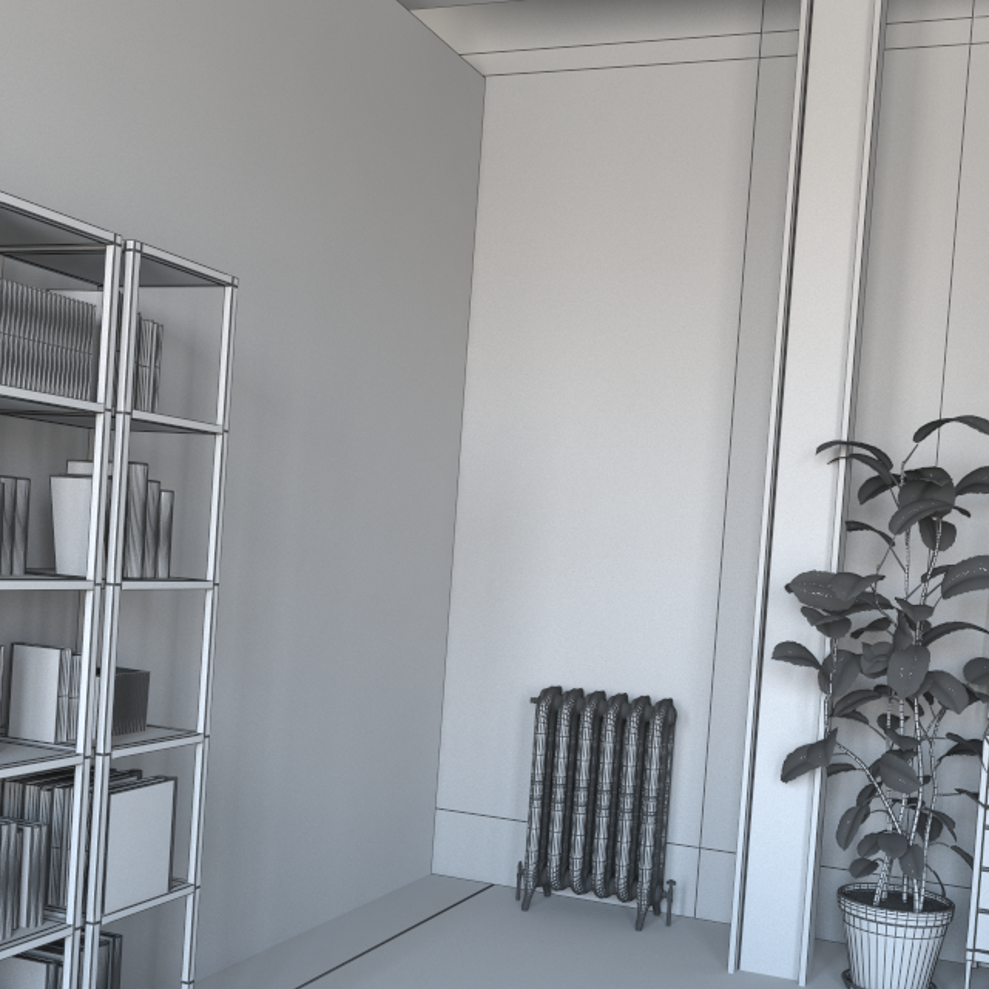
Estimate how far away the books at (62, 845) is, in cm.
364.6
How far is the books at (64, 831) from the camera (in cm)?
366.0
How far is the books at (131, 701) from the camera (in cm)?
375.1
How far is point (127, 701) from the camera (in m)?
3.723
